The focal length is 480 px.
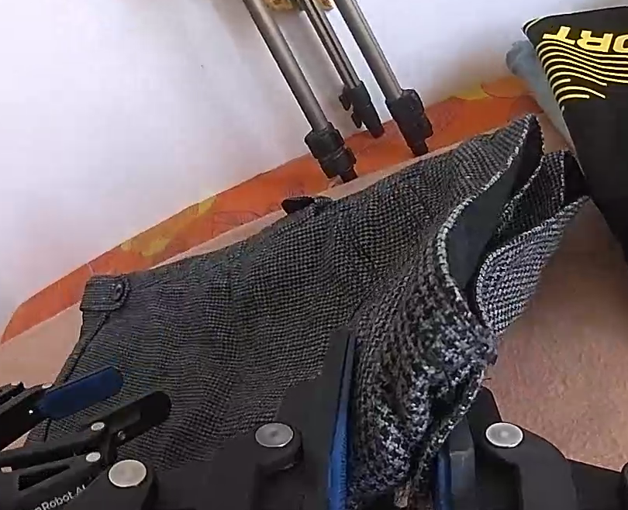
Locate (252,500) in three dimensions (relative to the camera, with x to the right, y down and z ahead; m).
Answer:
(-0.010, 0.038, 0.067)

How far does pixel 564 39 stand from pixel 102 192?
19.10 inches

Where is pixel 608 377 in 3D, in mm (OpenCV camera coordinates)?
(124, 55, 172)

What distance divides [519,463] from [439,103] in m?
0.376

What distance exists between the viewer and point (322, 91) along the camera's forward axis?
40.9 cm

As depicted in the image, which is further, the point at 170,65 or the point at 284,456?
the point at 170,65

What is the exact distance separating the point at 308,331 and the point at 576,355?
0.447ft

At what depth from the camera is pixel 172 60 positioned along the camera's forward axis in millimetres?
395

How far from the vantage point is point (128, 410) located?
223mm

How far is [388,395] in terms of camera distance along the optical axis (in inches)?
3.69

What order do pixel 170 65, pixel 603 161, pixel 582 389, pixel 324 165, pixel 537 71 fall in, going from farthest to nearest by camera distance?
pixel 170 65 > pixel 324 165 > pixel 537 71 > pixel 603 161 > pixel 582 389

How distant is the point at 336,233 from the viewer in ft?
0.890

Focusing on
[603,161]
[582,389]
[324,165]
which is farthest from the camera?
[324,165]

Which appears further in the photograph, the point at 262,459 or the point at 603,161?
the point at 603,161

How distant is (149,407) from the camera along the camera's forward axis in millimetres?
231

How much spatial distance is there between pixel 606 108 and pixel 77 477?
0.319 meters

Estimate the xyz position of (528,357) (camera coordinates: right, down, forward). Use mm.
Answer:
(97, 49, 201)

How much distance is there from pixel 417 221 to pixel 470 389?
0.157 metres

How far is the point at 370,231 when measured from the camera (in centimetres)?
25.8

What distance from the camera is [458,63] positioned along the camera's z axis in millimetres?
371

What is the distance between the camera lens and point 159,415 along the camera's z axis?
0.235 m

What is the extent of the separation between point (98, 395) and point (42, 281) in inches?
18.46

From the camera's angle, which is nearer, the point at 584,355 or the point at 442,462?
the point at 442,462
